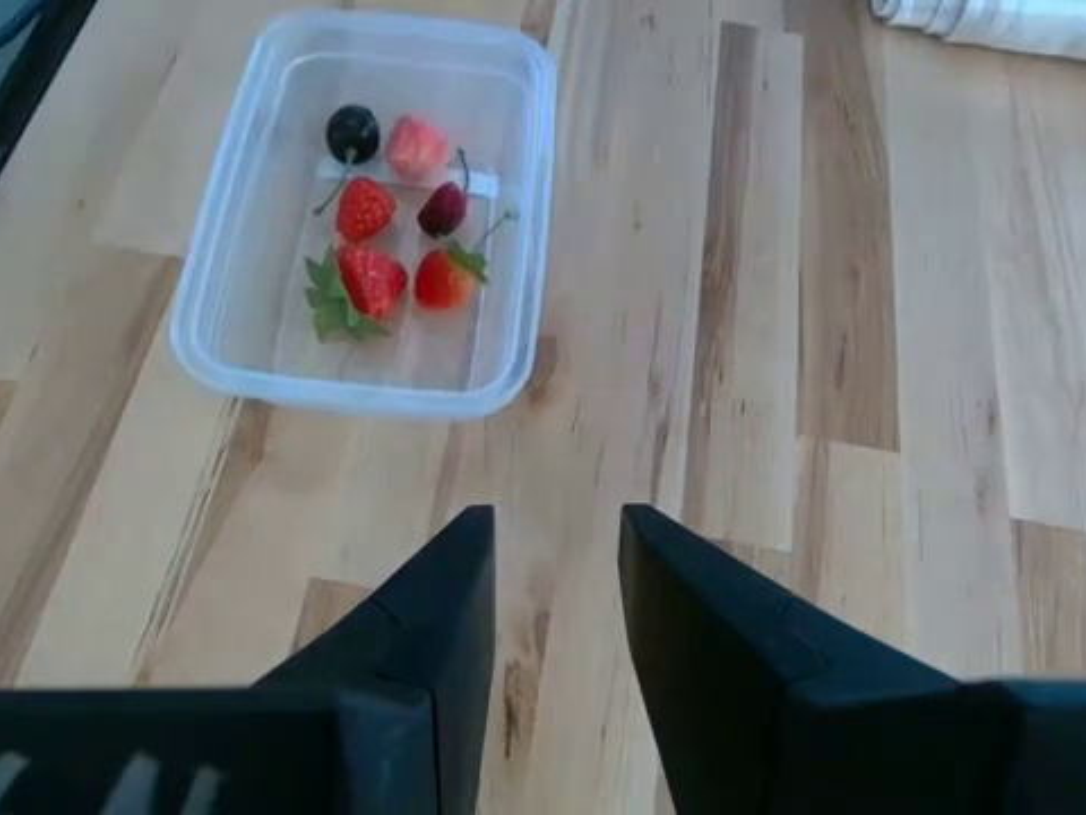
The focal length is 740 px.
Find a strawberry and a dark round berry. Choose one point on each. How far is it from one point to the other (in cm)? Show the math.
Strawberry: at (417, 155), depth ≈ 31.8 cm
Dark round berry: at (351, 134), depth ≈ 32.1 cm
Gap in the image plane ≈ 3.1 cm
Depth gap = 32.1 - 31.8 = 0.3 cm
Distance = √(gap in the image plane² + depth gap²) = √(3.1² + 0.3²) = 3.1 cm
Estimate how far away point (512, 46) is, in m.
0.30
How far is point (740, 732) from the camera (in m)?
0.07
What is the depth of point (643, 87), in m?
0.35
